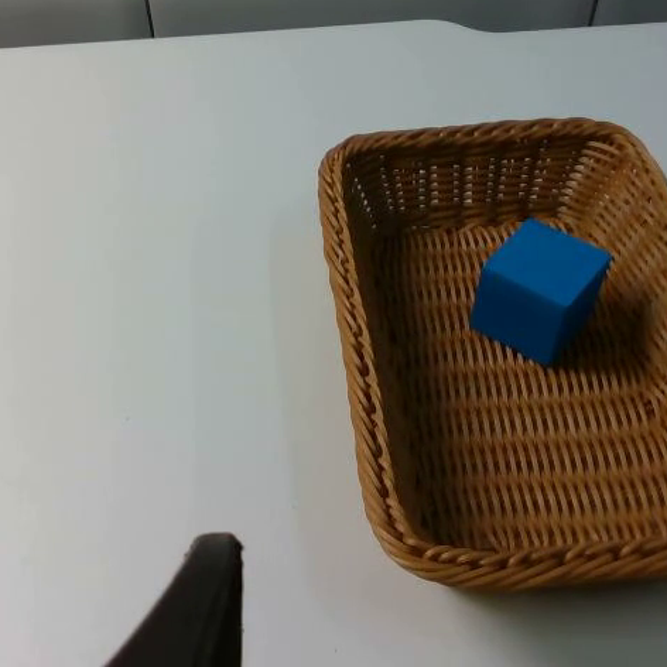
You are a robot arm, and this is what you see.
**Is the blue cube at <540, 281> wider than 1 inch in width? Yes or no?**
yes

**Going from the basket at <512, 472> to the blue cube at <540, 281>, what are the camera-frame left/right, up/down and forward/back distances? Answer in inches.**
0.7 inches to the right, 3.9 inches up, 0.4 inches forward

